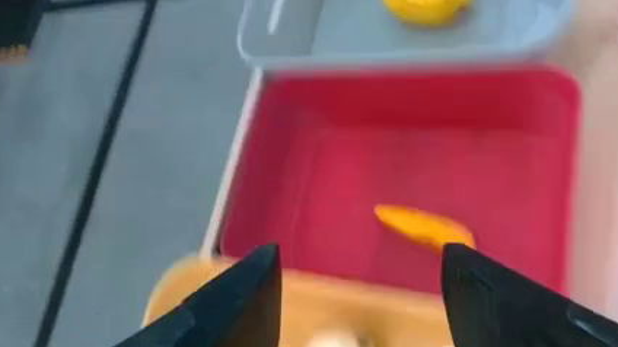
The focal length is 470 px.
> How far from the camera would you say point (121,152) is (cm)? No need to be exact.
Its depth is about 170 centimetres.
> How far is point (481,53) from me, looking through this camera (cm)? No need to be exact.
Roughly 24 centimetres.
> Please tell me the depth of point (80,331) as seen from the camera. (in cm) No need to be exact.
Looks like 151 centimetres.
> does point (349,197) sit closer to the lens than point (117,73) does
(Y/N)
Y
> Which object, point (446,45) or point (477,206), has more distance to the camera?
Point (446,45) is further away.
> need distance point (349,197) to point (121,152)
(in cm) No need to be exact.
About 154 centimetres, straight-line.
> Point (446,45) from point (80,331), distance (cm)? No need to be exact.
Looks like 157 centimetres.
